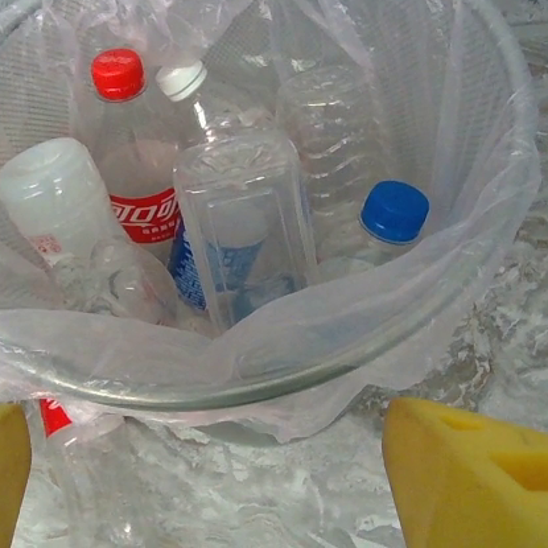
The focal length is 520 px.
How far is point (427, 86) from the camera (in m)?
0.258
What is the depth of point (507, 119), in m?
0.193
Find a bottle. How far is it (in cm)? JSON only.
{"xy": [136, 148], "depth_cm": 33.2}
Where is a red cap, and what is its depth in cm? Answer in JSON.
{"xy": [115, 69], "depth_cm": 29.4}
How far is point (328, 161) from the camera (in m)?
0.305
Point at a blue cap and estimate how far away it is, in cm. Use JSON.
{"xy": [394, 211], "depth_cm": 25.4}
